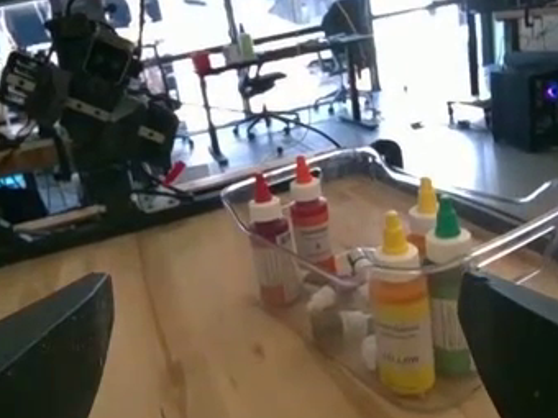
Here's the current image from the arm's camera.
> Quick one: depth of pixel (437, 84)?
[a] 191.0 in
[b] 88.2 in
a
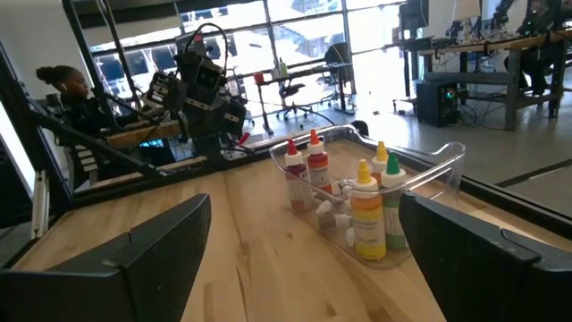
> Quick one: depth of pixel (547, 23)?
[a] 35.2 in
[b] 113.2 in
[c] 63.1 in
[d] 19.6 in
b
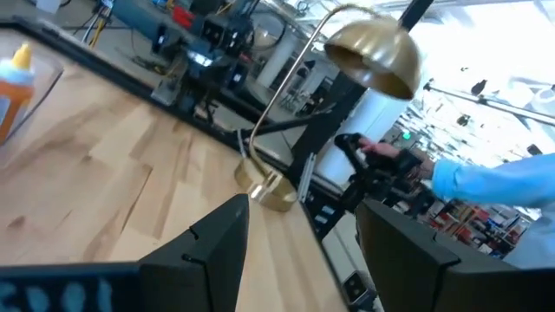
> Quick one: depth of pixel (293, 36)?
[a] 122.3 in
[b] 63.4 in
a
